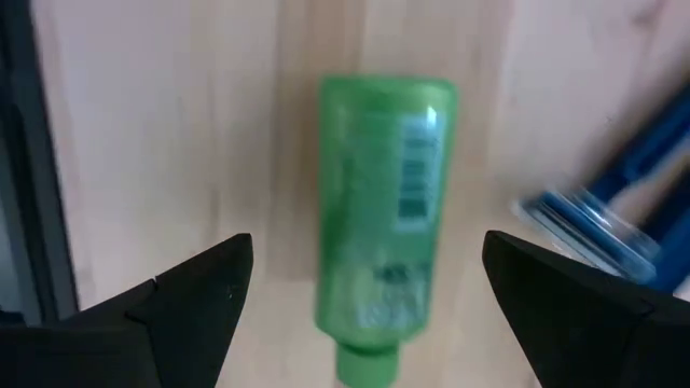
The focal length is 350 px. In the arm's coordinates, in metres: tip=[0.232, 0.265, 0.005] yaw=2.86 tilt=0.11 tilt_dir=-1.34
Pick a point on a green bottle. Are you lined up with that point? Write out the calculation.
Green bottle: at (386, 114)
Going straight down, the gripper lands at: (378, 254)
Error right in the image ≈ 0.000 m
Error up in the image ≈ 0.043 m
Image right, in the arm's axes = (cos(yaw), sin(yaw)) = (cos(2.86), sin(2.86)) = (-0.961, 0.278)
Image up, in the arm's axes = (-sin(yaw), cos(yaw)) = (-0.278, -0.961)
Move = error right * image right + error up * image up = 0.000 * (-0.961, 0.278) + 0.043 * (-0.278, -0.961) = (-0.012, -0.041) m
Goal = tip + move = (0.232, 0.265) + (-0.012, -0.041) = (0.220, 0.224) m
Distance to move = sqrt((-0.012)^2 + (-0.041)^2) = 0.043 m
Lined up (within 0.02 m)? 0.043 >= 0.02, so no
